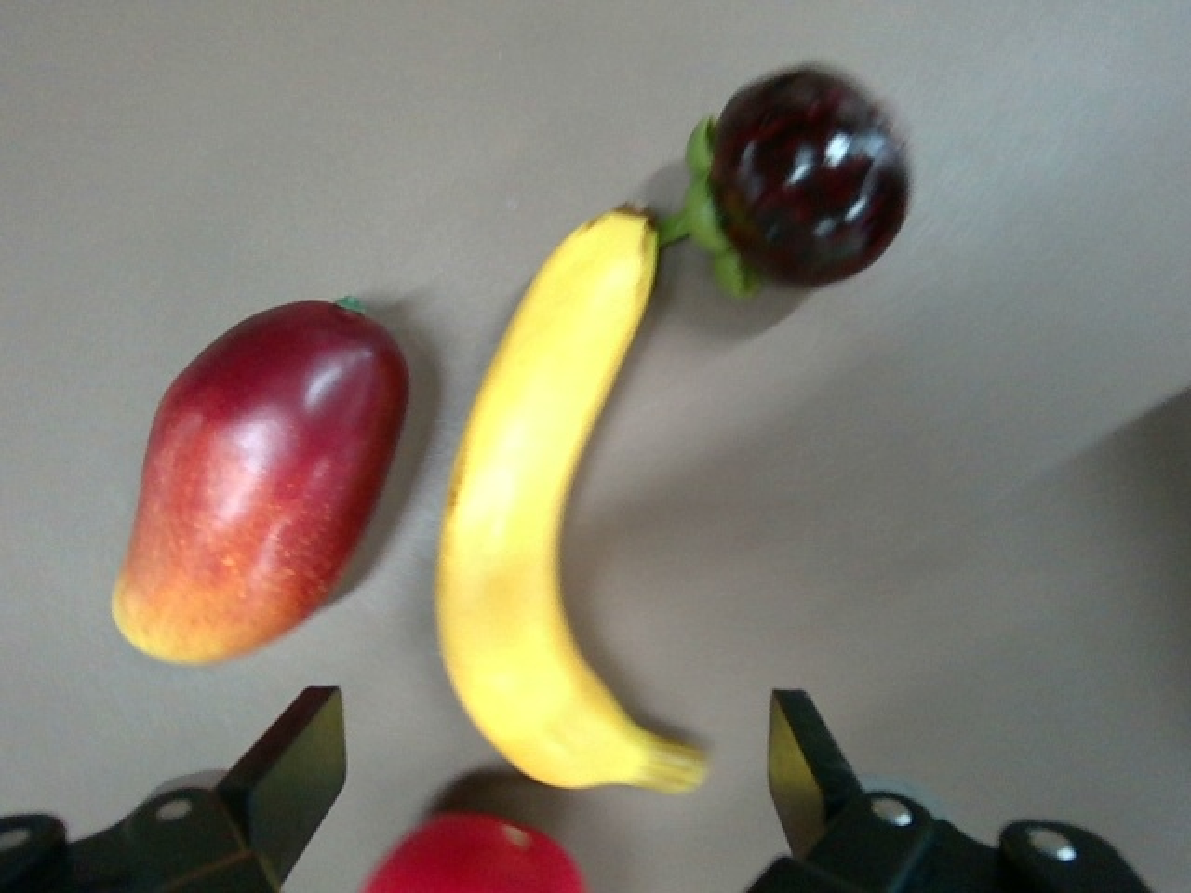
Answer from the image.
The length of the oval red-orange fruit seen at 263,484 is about 4.4 inches.
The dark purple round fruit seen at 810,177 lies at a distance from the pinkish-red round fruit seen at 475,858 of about 8.4 inches.
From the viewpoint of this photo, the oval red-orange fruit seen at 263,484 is 7.6 inches away.
